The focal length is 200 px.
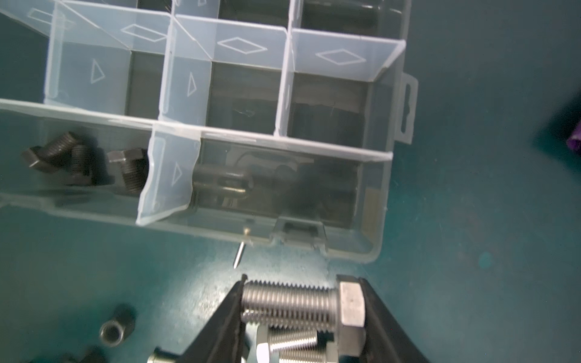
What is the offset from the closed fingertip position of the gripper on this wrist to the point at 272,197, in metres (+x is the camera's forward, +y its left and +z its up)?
(0.083, 0.023, 0.033)

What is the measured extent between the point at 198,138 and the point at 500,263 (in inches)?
11.01

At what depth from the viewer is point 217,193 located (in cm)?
17.8

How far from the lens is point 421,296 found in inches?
7.08

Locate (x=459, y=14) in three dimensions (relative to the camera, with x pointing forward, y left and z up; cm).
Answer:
(18.2, -14.2, 13.6)

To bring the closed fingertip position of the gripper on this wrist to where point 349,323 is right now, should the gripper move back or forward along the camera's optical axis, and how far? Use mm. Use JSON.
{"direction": "back", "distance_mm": 27}

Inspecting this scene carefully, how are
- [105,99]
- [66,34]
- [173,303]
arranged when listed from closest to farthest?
[66,34] < [105,99] < [173,303]

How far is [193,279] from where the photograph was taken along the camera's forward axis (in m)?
0.180

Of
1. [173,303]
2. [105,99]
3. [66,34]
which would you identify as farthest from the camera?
[173,303]

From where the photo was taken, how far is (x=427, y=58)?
0.182 meters

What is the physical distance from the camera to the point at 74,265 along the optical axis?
0.592 feet

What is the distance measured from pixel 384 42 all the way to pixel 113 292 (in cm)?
28.3

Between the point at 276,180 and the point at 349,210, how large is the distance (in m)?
0.068

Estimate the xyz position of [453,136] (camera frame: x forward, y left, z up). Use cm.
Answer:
(18.1, -13.6, 3.3)

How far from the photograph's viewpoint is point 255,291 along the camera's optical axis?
0.257 ft

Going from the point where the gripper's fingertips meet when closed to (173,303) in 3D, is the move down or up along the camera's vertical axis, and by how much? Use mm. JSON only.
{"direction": "down", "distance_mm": 55}

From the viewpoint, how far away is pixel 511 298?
180 millimetres

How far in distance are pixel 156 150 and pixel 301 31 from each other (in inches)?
4.42

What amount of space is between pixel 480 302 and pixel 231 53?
289 mm

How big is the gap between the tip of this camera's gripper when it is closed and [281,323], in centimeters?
1.9

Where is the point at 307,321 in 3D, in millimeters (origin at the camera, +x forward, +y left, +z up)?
(76, -3, -51)

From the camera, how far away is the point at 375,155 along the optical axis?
0.125 meters

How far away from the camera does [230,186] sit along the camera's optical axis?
6.99 inches

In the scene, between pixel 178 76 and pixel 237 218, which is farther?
pixel 237 218

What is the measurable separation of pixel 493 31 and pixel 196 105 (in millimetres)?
264

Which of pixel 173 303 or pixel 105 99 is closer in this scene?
pixel 105 99

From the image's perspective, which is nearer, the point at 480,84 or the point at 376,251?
the point at 376,251
